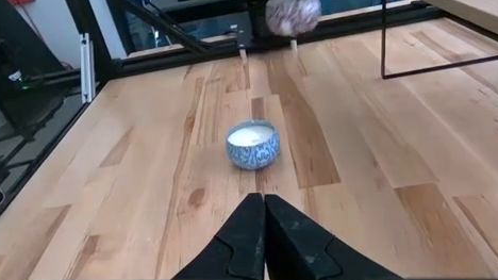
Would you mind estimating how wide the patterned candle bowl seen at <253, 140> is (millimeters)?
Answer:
60 millimeters
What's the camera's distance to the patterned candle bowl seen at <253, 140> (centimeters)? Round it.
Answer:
40 centimeters
